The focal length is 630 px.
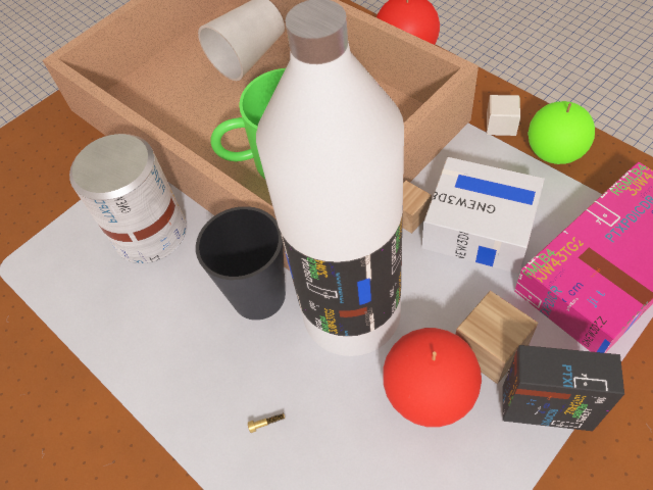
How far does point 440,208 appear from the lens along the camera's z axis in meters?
0.57

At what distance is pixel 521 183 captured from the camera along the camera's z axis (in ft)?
1.89

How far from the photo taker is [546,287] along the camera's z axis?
52.0 centimetres

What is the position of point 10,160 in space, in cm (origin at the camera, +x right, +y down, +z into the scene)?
(-35.4, -9.4, 71.1)

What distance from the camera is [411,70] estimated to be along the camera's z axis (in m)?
0.67

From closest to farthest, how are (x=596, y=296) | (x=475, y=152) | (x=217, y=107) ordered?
1. (x=596, y=296)
2. (x=475, y=152)
3. (x=217, y=107)

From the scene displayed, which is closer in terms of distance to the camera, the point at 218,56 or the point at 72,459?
the point at 72,459

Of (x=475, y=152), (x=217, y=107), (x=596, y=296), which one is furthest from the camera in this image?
(x=217, y=107)

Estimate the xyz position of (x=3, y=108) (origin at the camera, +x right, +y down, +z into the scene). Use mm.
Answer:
(-875, -369, 1717)

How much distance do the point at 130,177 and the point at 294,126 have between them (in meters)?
0.24

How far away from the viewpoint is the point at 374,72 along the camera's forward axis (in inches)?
28.31

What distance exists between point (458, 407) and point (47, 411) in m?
0.35

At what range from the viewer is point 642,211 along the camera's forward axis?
1.807ft

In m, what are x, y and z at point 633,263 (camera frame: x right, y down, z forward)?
(0.253, 0.016, 0.524)

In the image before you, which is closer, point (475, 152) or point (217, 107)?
point (475, 152)

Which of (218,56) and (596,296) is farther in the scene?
(218,56)

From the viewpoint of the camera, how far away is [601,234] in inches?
21.34

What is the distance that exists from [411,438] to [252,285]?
0.575 ft

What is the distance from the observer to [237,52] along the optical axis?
2.272 feet

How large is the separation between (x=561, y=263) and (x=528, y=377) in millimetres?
134

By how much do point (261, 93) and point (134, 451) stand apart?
1.170 feet

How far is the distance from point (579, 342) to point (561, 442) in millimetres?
88

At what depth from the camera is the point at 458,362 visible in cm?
46.4
